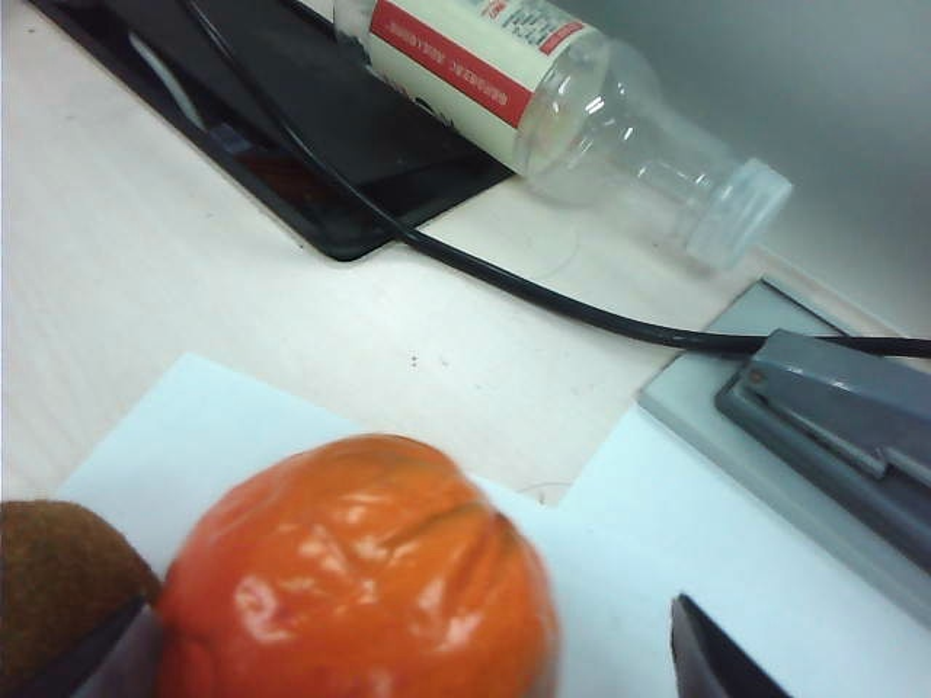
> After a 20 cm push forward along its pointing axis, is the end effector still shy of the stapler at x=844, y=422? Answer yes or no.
no
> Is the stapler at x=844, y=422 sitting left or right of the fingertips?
right
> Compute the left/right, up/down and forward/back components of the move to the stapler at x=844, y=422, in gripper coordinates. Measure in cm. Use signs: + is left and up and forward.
-11.8, -4.1, +9.8
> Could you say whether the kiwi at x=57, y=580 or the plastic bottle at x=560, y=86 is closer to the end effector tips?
kiwi
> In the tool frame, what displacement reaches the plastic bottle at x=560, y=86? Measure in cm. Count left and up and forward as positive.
-3.7, +3.5, +20.4
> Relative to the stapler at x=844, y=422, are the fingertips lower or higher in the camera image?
lower
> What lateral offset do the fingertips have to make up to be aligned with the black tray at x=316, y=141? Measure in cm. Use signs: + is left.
+6.0
